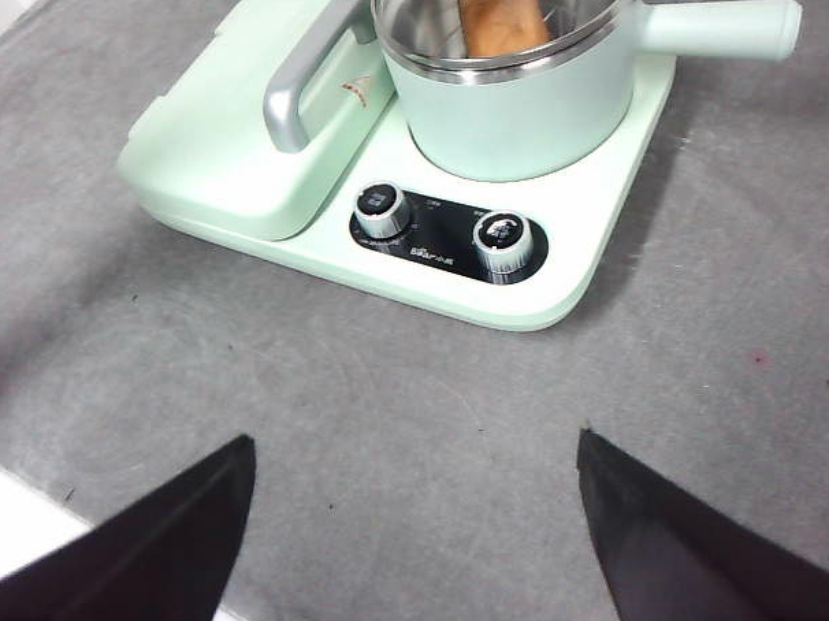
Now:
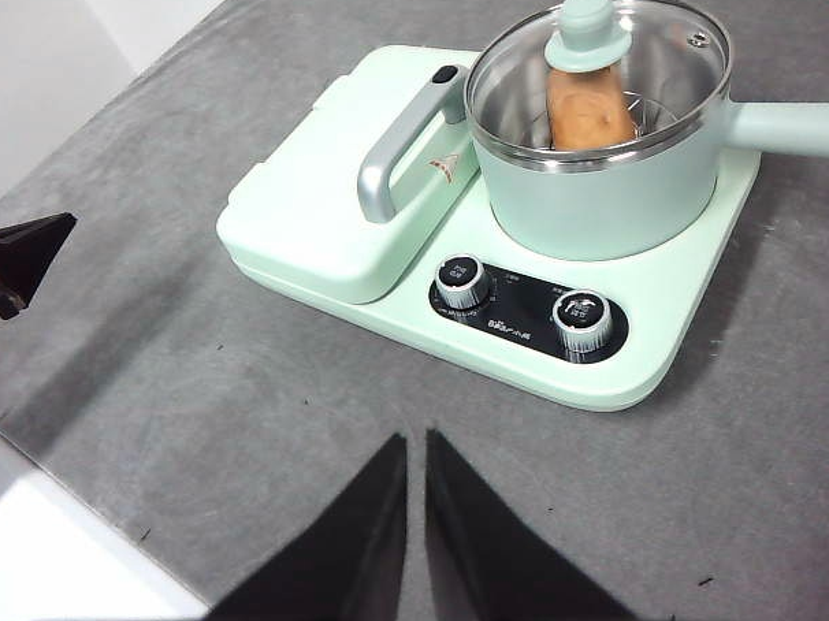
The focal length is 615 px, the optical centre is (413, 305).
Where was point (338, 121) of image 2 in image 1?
[242, 46]
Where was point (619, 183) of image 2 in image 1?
[534, 95]
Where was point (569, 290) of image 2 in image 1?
[489, 212]
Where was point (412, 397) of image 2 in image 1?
[340, 333]
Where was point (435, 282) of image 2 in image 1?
[355, 212]
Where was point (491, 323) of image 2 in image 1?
[414, 251]
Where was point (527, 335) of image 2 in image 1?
[450, 261]
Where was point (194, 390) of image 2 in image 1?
[111, 344]
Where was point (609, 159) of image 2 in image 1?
[523, 66]
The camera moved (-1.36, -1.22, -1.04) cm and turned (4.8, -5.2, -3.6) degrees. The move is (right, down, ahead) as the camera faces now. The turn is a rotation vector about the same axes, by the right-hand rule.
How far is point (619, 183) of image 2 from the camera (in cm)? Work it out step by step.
Same point in image 1: (534, 95)
Lens distortion: small
Without the rotation = (534, 95) rotated by (-4.8, 5.2, 3.6) degrees = (601, 157)
Parallax in y = 157 - 183 = -26 px
Pixels from centre = 157 - 305 = -148 px
Depth = (focal length * move down - pixels from centre * move ahead) / parallax = (615 * (-1.22) - (-148) * (-1.04)) / (-26) = (-750.3 - 153.92) / (-26) = -904.22 / (-26) = 34.8 cm
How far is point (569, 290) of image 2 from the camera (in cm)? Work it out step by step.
Same point in image 1: (489, 212)
Lens distortion: small
Without the rotation = (489, 212) rotated by (-4.8, 5.2, 3.6) degrees = (550, 270)
Parallax in y = 270 - 290 = -20 px
Pixels from centre = 270 - 305 = -35 px
Depth = (focal length * move down - pixels from centre * move ahead) / parallax = (615 * (-1.22) - (-35) * (-1.04)) / (-20) = (-750.3 - 36.4) / (-20) = -786.7 / (-20) = 39.3 cm
